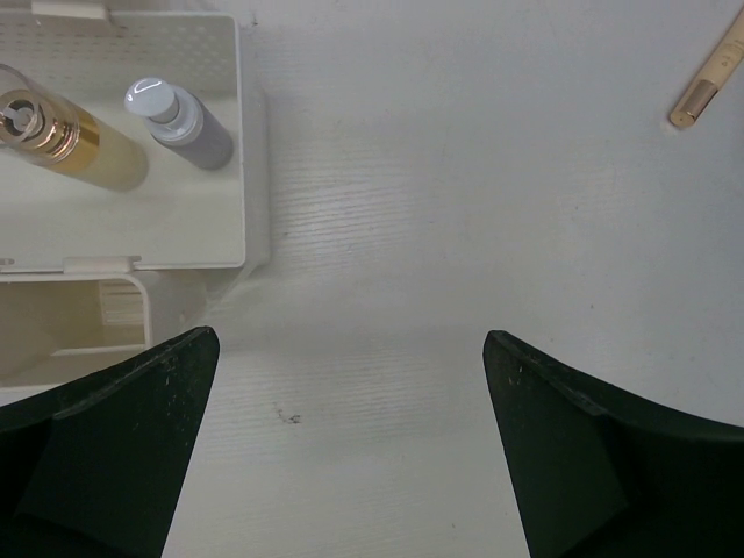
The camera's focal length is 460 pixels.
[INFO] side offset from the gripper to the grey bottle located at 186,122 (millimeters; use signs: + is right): -83
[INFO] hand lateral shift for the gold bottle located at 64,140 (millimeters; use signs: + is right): -135
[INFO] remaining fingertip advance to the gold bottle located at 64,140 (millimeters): 101
